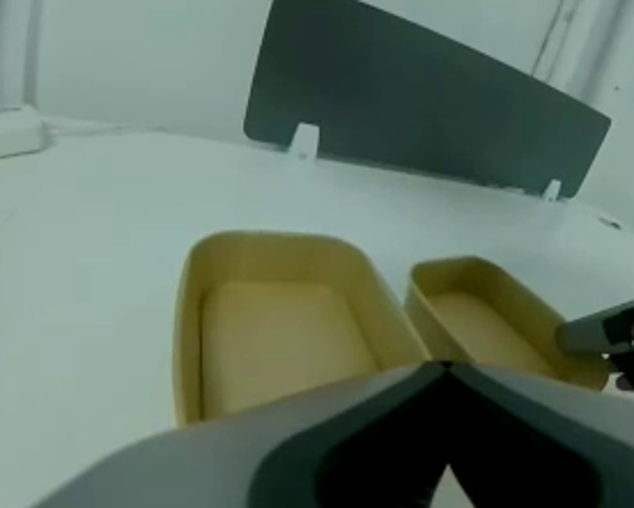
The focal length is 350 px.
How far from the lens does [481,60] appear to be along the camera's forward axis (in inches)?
18.80

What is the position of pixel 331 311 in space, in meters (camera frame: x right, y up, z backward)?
(0.010, -0.042, -0.260)

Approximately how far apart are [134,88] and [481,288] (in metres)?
0.596

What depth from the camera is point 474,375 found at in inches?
3.77

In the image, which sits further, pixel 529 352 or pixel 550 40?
pixel 550 40

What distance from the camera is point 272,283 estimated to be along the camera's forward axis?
267 mm

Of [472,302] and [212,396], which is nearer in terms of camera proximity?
[212,396]

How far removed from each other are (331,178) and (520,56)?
0.541 meters

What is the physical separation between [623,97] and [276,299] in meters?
0.964

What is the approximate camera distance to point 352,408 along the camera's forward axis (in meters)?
0.085

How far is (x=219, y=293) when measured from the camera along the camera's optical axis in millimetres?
256

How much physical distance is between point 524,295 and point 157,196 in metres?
0.374

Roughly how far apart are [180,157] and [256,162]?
10.3 cm

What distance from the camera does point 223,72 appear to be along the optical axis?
1.799 feet

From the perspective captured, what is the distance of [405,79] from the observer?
48.9 centimetres

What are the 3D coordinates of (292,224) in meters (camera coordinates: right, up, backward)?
(-0.026, 0.032, -0.385)

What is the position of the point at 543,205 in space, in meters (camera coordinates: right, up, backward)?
(0.497, 0.097, -0.654)

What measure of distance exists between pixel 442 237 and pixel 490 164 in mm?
306

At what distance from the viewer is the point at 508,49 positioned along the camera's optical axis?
1.934 ft

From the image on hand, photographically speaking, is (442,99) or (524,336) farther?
(442,99)

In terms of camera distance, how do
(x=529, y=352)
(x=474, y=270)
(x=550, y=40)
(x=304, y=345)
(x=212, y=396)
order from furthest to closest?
(x=550, y=40) → (x=474, y=270) → (x=529, y=352) → (x=304, y=345) → (x=212, y=396)

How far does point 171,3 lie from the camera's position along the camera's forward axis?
471 millimetres

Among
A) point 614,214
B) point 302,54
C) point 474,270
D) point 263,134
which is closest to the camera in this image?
point 474,270
